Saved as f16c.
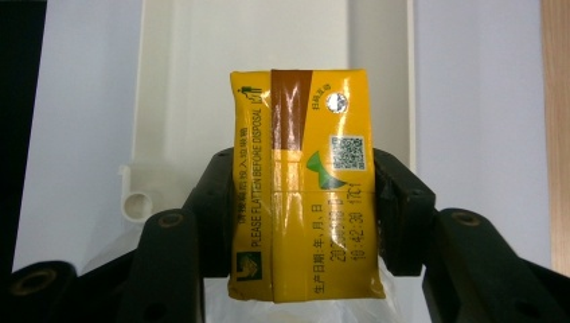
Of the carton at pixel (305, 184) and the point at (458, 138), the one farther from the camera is the point at (458, 138).
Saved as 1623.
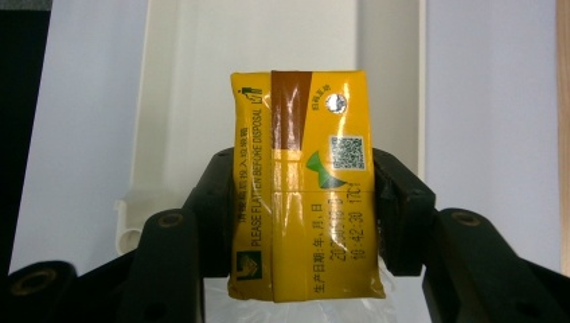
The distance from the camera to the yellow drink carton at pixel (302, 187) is 8.2 cm.
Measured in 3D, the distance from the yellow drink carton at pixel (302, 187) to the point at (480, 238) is 4.3 cm.
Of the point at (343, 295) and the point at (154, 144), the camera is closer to the point at (343, 295).
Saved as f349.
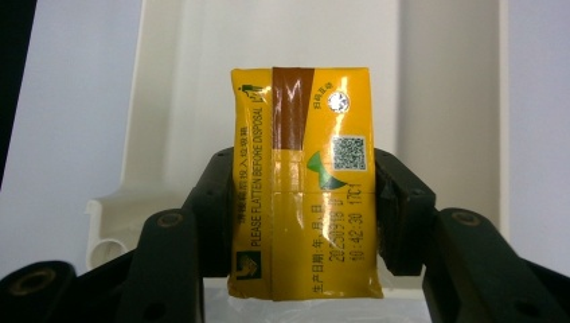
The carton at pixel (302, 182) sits 8.0 cm from the camera.
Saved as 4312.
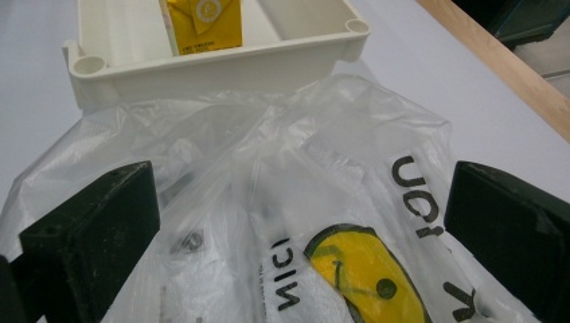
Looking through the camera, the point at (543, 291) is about 6.4 cm away.
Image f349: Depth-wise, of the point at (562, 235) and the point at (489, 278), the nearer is the point at (489, 278).
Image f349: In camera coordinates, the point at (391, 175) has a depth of 8.1 cm.
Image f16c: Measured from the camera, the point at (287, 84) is 8.7 cm away.
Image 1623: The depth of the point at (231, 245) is 8.0 cm.
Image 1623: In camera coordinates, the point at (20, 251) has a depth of 23.7 cm.
